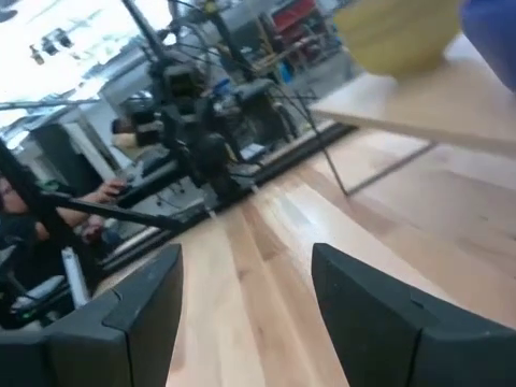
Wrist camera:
[request] How far across, left or right, is the blue bowl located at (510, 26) from the jaws (mm)? No need to be exact. Positive means right.
[reply] +133
[request] How far is the blue bowl displaced vertically from the end effector's aim, in the end effector frame (mm)? No need to be exact. Use signs: + is up.
[reply] +73
[request] Advance the TCP 120 millimeters along its approach direction: would it remain short of the blue bowl? Answer yes or no.
[reply] No
